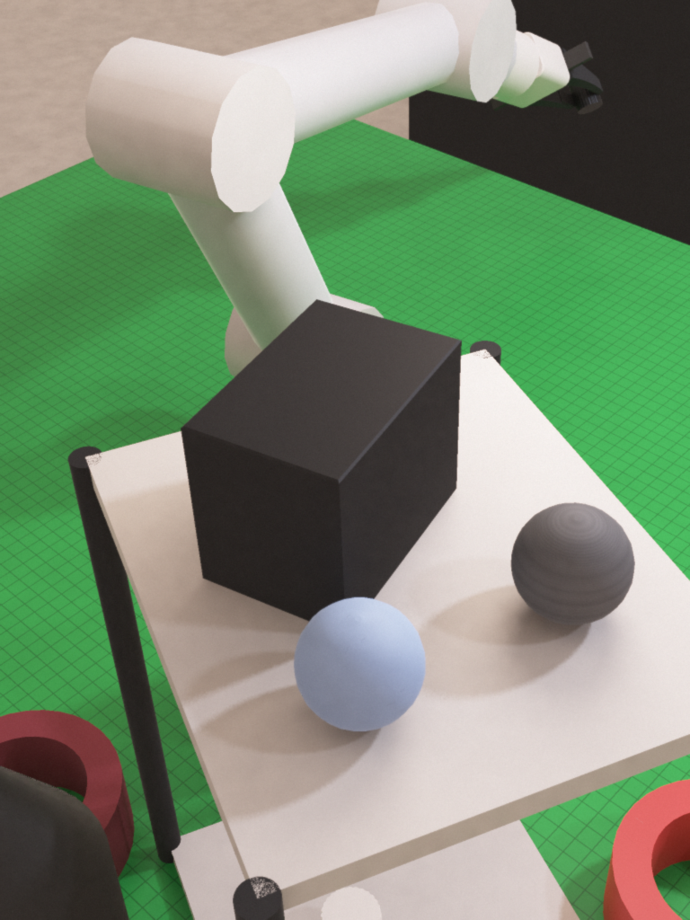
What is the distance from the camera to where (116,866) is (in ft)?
2.284

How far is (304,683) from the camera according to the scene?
39.4 cm

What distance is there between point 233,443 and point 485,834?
14.98 inches

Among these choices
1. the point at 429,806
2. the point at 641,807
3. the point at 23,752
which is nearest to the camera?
the point at 429,806

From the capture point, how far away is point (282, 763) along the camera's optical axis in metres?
0.402

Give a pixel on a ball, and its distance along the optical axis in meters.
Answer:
[359, 664], 0.384 meters

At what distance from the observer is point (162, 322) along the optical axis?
1137 mm

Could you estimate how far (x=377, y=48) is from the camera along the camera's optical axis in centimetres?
83.4

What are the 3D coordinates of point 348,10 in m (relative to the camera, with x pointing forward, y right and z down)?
(4.221, 0.011, -1.524)

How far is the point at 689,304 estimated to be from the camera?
44.56 inches

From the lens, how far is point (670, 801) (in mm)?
673

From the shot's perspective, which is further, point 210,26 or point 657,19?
point 210,26

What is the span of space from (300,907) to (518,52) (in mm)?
705

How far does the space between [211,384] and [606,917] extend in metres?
0.562

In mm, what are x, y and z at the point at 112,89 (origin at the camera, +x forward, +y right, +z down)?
(682, -127, -203)

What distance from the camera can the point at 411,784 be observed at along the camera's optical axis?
0.394 meters

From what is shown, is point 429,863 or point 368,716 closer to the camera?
point 368,716

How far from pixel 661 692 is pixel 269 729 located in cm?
13.2
